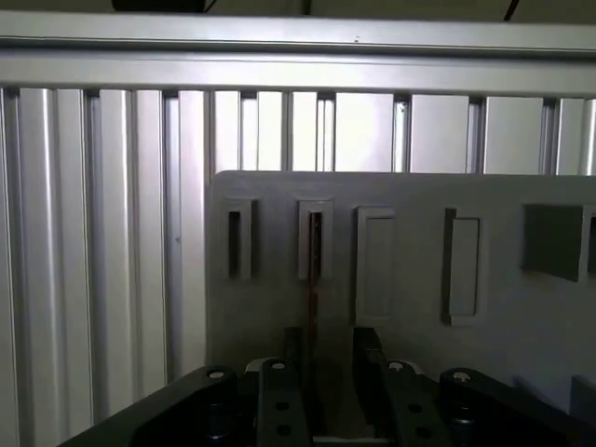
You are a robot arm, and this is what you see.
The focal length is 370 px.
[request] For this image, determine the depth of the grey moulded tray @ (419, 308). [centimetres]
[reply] That's 18.7 cm.
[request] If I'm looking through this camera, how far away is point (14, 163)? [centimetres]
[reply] 18.8 cm from the camera.
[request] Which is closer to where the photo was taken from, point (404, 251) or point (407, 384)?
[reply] I'd say point (407, 384).
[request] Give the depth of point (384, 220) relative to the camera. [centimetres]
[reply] I'd say 17.7 cm.
